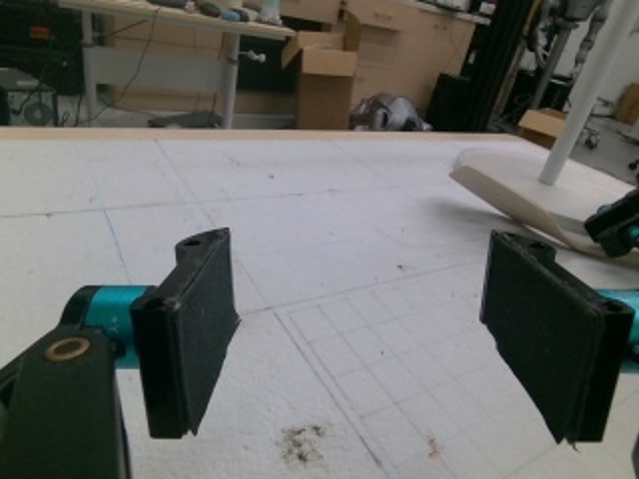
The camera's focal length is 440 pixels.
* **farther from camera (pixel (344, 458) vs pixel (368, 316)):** pixel (368, 316)
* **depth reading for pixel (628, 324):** 7 cm
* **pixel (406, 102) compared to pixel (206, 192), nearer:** pixel (206, 192)
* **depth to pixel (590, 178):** 56 cm
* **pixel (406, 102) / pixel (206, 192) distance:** 260 cm
